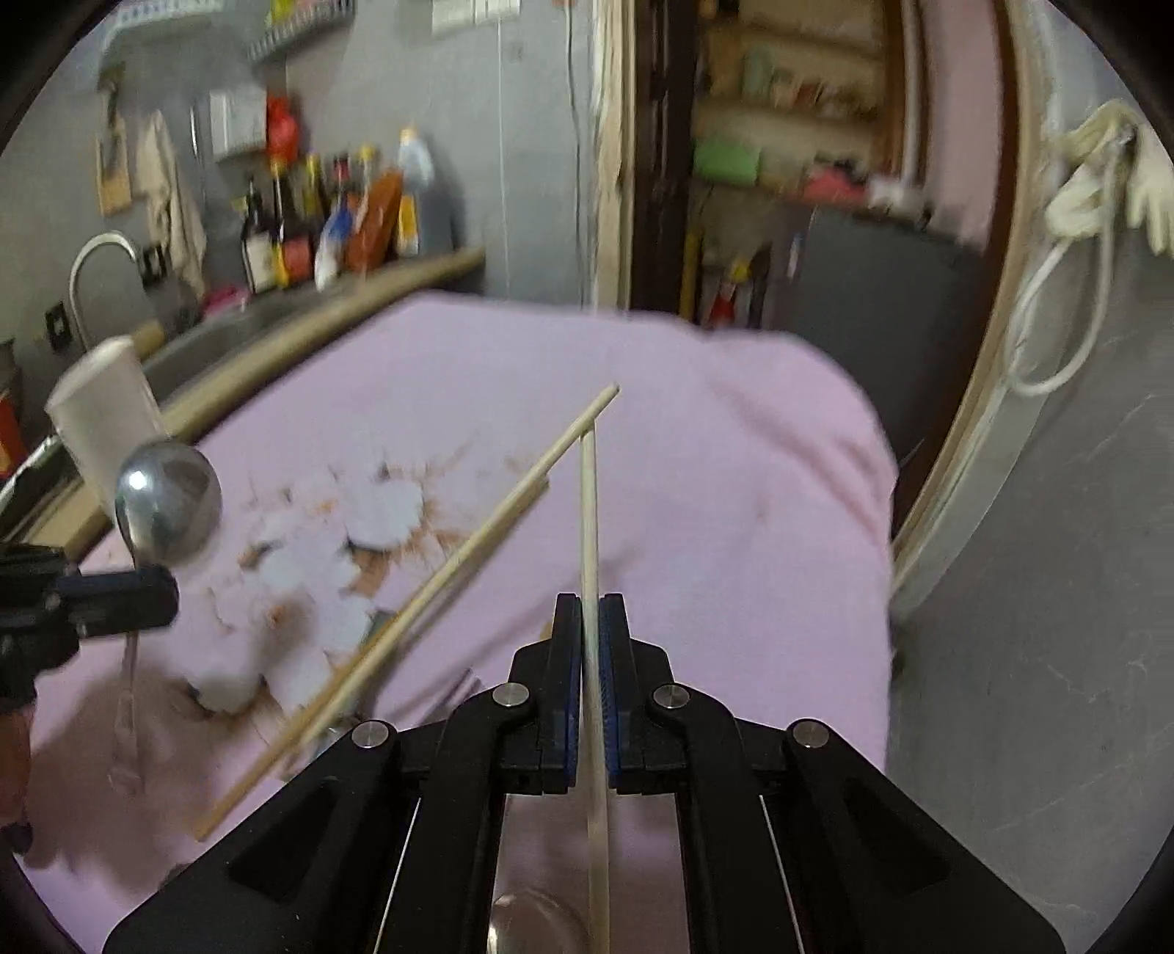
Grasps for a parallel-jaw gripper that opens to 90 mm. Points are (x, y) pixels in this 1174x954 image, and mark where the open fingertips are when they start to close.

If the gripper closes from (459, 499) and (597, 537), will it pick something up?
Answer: No

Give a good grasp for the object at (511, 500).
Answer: [[476, 492], [583, 507]]

